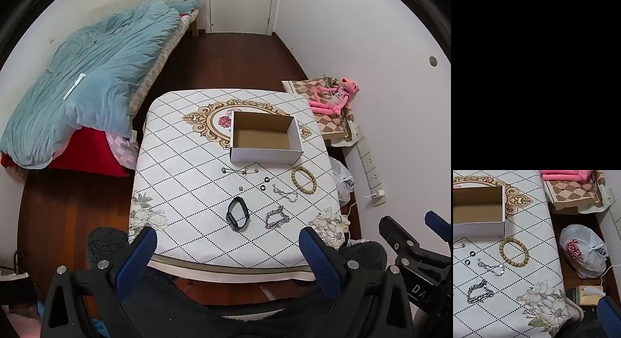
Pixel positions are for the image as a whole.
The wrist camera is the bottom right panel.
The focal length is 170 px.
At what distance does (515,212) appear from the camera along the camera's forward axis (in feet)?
1.618

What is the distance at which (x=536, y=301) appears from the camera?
0.400 metres

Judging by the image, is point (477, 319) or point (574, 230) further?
point (574, 230)

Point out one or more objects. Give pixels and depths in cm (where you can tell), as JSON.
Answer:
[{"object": "silver charm bracelet", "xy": [492, 268]}, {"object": "wooden bead bracelet", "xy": [514, 252]}, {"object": "chunky silver chain bracelet", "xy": [480, 292]}, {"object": "tissue box", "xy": [590, 294], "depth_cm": 78.9}, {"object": "white plastic bag", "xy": [583, 250], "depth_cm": 77.9}, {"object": "open cardboard box", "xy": [471, 228], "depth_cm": 39.7}]

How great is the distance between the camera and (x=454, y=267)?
0.402 meters

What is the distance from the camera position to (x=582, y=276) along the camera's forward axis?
891 mm

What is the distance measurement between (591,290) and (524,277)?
0.487 m

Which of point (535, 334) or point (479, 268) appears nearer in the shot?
point (535, 334)

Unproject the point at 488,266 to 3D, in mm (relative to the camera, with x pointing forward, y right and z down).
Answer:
(416, -118, 30)

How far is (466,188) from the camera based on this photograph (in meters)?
0.424

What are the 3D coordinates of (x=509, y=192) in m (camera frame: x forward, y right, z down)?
(0.521, -0.085, -0.195)

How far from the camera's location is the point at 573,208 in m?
0.860

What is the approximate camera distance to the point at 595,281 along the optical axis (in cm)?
91.0

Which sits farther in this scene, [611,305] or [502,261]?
[502,261]

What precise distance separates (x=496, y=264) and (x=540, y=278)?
0.362 ft

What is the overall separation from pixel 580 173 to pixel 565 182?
12.1 centimetres

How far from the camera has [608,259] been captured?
900 mm

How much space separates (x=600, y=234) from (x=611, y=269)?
21.2 centimetres
